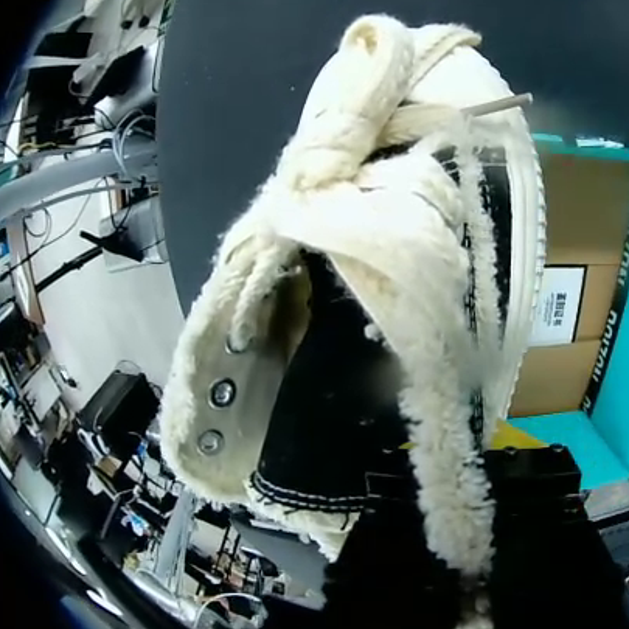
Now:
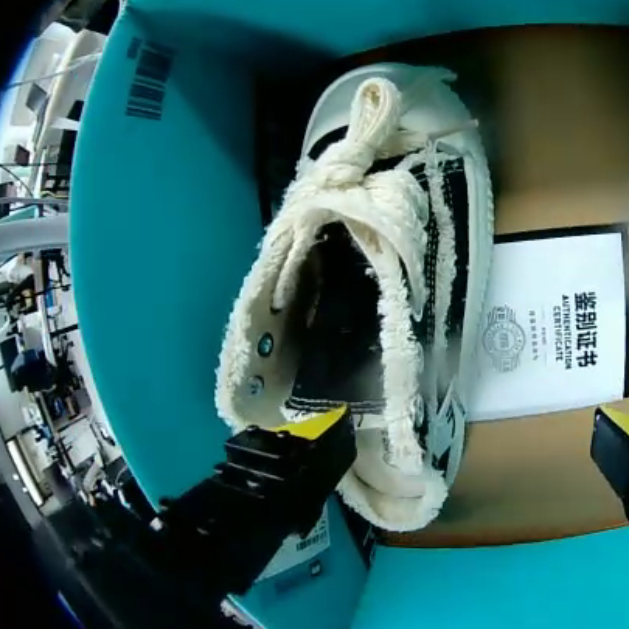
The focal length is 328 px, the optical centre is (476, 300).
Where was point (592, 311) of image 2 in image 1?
[563, 301]
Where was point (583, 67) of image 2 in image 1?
[590, 181]
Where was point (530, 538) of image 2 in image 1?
[515, 415]
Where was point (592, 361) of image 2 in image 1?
[559, 323]
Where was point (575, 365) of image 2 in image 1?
[551, 324]
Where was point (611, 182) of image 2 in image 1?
[585, 245]
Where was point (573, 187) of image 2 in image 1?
[567, 245]
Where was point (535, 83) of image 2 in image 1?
[563, 189]
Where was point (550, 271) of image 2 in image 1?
[548, 282]
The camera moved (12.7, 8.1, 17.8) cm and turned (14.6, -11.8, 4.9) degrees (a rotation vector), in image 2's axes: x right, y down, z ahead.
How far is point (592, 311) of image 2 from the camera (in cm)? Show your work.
Match in image 1: (563, 301)
Lens distortion: small
With the camera's turn undone = (563, 301) rotated by (-14.6, 11.8, -4.9) degrees = (649, 379)
Disparity in y = 379 - 311 = 68 px
Pixels from centre = 379 - 300 = 79 px
Depth = (focal length * move down - pixels from centre * move ahead) / disparity = (328 * 8.1 - 79 * 17.8) / 68 = (2656.8 - 1406.2) / 68 = 1250.6 / 68 = 18.4 cm
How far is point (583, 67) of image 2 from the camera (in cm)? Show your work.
Match in image 1: (590, 181)
Lens distortion: too large to triangulate
Depth by eye ~ 15.7 cm
